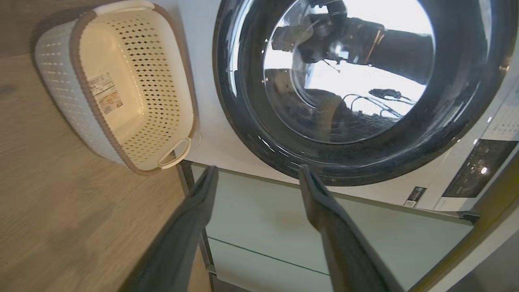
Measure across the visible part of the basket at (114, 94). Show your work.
Actual span ≈ 24.0 cm
Endpoints: (65, 116), (183, 66)
Span in the image = √((183 − 65)² + (116 − 66)²) = 128 px
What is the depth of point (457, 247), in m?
0.468
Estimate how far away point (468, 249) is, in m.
0.445
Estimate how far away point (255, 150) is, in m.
0.480
